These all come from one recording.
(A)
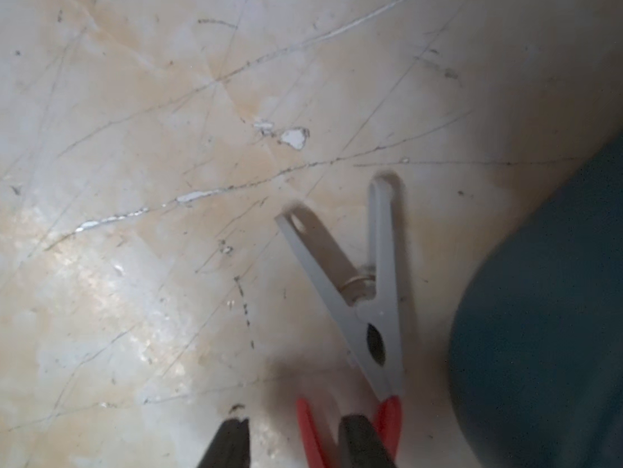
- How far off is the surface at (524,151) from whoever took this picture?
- It's 11.7 centimetres away.
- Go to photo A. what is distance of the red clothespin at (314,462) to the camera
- The depth is 10.7 centimetres.
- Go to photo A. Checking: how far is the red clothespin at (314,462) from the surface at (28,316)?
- My estimate is 9.2 centimetres.
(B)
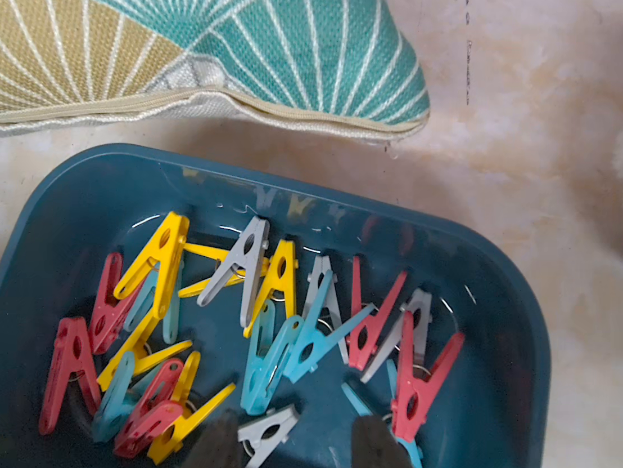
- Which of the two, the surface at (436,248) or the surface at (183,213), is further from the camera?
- The surface at (183,213) is more distant.
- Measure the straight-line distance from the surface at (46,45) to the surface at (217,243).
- 12.7 centimetres
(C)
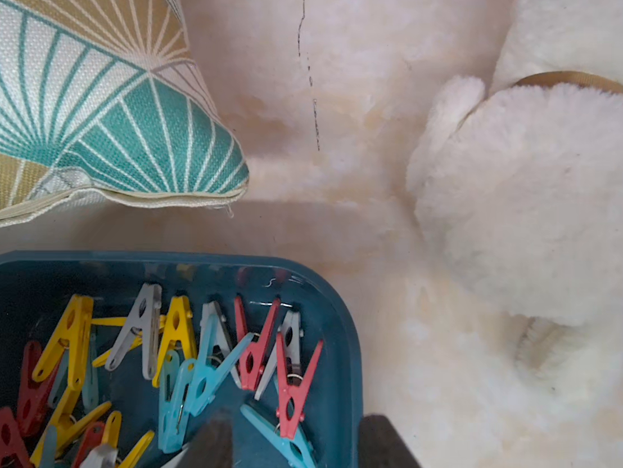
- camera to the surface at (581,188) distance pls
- Roughly 17.2 centimetres from the viewpoint.
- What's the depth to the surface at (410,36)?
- About 31.8 centimetres.
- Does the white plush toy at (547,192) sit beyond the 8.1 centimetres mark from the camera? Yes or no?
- yes
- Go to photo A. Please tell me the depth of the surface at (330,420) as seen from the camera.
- About 11.9 centimetres.
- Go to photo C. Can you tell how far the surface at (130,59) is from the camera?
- The depth is 17.8 centimetres.
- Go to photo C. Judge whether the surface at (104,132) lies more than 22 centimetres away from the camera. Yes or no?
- no
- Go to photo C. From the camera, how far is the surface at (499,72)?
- That's 23.2 centimetres.
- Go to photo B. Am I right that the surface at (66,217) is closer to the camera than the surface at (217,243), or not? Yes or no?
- yes
